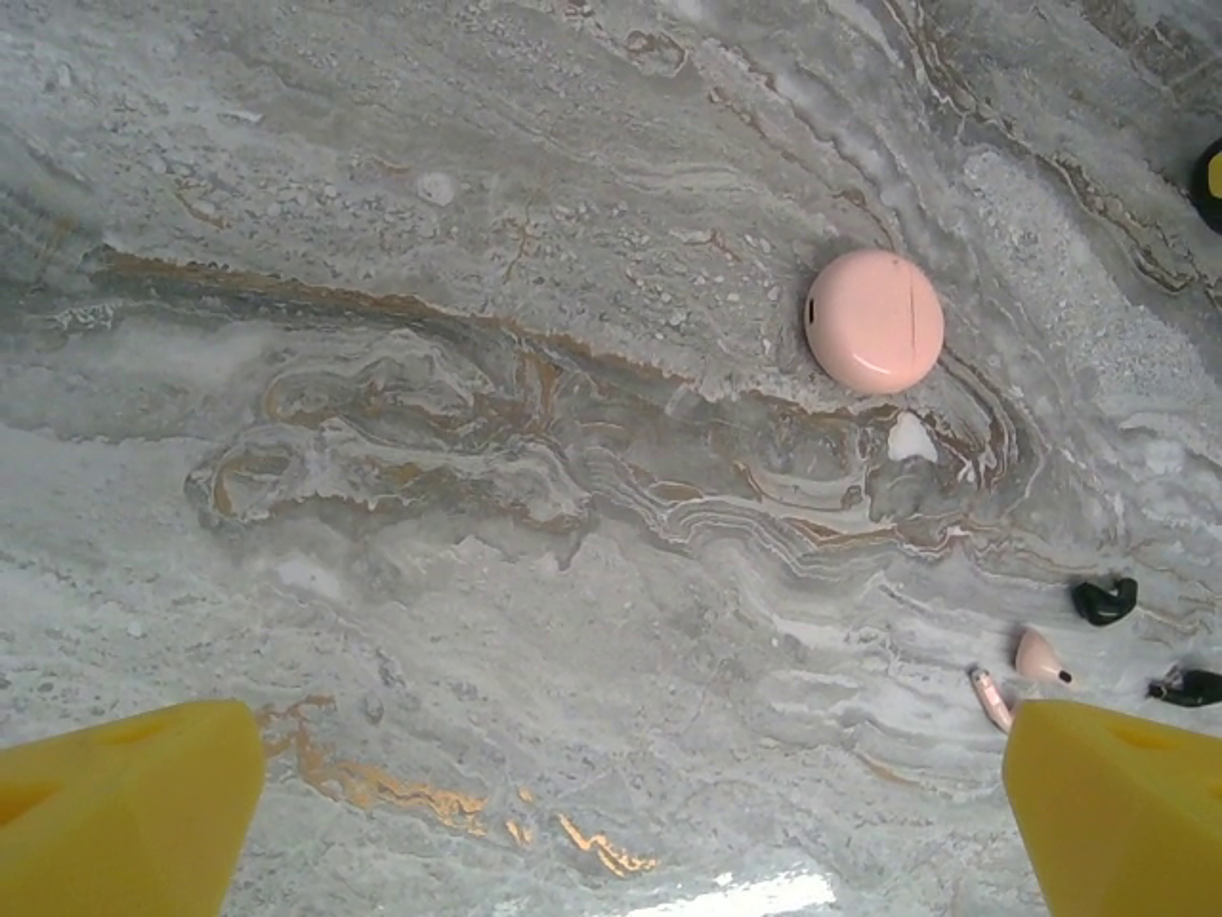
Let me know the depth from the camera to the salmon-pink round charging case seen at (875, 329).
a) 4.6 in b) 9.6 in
b) 9.6 in
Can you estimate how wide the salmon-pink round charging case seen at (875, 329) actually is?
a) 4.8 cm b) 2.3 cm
a) 4.8 cm
